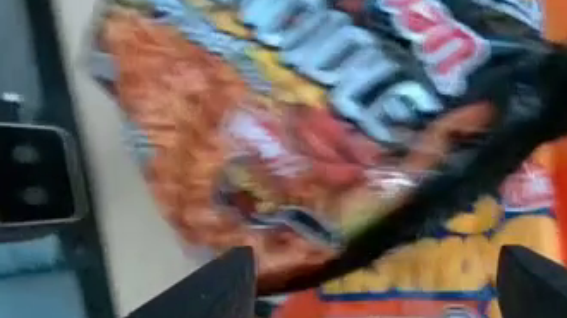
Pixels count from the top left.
I'd like the distance from the camera to the orange packet at pixel [480, 303]. I need it in m.
=> 0.151m
Work out whether the black Fire Noodle packet at pixel [304, 64] or the spot at [177, 244] is the more distant one.
=> the spot at [177, 244]
which is nearer, the spot at [78, 90] or the spot at [437, 107]
=> the spot at [437, 107]
I'd like the distance from the camera to the spot at [270, 196]. I need it in m.
=> 0.144m
Could you work out the distance between the black Fire Noodle packet at pixel [304, 64] and the orange packet at pixel [480, 303], in m?
=> 0.081m
Which is closer to where the photo was taken from, the spot at [426, 148] or the spot at [66, 134]?
=> the spot at [426, 148]
How far is the spot at [353, 95] from where the picture was taken, in m?
=> 0.134m
